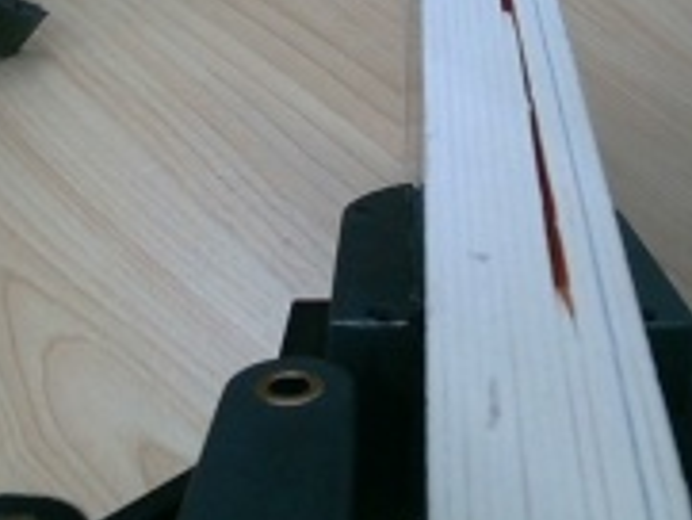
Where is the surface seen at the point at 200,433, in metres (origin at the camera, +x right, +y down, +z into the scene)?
(-0.035, 0.043, 0.211)

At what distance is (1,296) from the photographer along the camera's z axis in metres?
0.240

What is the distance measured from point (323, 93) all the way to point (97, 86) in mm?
79

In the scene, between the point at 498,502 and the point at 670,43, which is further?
the point at 670,43

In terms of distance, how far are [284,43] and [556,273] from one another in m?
0.236

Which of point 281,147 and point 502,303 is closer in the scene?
point 502,303

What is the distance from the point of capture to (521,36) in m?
0.104

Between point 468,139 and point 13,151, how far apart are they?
0.221 meters

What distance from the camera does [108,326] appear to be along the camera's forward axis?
23.1 centimetres

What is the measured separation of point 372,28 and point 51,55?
0.379 feet

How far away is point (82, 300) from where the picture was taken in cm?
23.7

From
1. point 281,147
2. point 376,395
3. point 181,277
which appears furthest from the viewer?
point 281,147

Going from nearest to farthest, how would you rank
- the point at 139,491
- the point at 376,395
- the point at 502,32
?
the point at 376,395
the point at 502,32
the point at 139,491

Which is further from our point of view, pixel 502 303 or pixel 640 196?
pixel 640 196

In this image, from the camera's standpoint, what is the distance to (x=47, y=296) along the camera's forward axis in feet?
0.784

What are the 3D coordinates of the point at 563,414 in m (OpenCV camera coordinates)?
(0.018, 0.012, 0.066)

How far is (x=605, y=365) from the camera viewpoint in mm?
70

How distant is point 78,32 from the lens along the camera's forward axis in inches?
12.10

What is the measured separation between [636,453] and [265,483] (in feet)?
0.093

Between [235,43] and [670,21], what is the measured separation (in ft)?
0.516

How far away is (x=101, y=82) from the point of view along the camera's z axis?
29.0cm

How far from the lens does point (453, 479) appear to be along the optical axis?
2.47 inches

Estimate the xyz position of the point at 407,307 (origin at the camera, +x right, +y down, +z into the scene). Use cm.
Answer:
(0.6, 0.5, 8.3)
